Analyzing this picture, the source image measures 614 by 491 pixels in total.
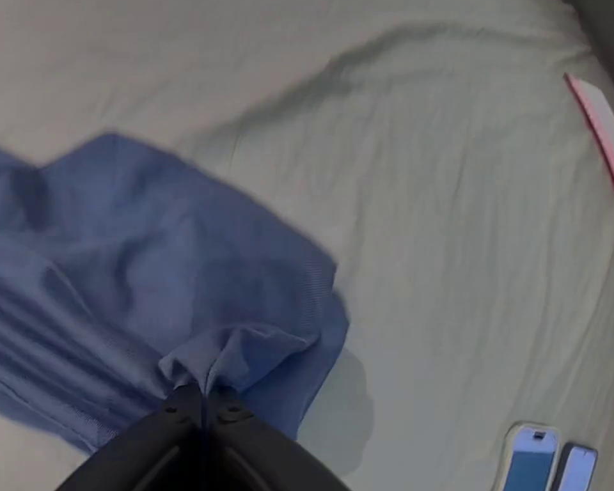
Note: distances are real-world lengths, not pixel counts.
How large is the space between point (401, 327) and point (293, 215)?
4.16 inches

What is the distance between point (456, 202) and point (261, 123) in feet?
0.566

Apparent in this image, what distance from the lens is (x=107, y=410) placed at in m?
0.158

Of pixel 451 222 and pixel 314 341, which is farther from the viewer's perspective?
pixel 451 222

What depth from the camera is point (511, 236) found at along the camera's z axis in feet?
1.007

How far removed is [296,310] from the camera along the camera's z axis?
214mm

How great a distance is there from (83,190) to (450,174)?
0.945 feet

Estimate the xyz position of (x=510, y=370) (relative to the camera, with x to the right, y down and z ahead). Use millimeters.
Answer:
(173, 100, 266)

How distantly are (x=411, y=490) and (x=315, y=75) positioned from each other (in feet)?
1.075

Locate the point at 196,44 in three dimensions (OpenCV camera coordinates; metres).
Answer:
(-0.086, -0.173, 0.269)

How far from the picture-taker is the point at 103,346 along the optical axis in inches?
6.33

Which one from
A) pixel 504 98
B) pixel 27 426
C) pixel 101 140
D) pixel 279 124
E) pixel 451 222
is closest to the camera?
pixel 27 426

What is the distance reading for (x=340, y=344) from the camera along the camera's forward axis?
226 millimetres

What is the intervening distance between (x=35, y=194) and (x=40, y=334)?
9.4 cm

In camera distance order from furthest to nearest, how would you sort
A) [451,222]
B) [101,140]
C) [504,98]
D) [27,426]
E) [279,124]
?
[504,98]
[451,222]
[279,124]
[101,140]
[27,426]

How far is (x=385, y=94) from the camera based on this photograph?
0.310 m

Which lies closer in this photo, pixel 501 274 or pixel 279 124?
pixel 279 124

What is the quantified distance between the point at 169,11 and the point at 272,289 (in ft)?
0.889

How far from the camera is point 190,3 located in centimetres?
28.5

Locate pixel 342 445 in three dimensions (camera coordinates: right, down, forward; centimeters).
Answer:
(2.8, 12.4, 20.9)

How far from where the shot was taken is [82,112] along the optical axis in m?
0.219

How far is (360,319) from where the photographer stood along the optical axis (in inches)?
9.30

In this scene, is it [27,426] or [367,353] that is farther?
[367,353]
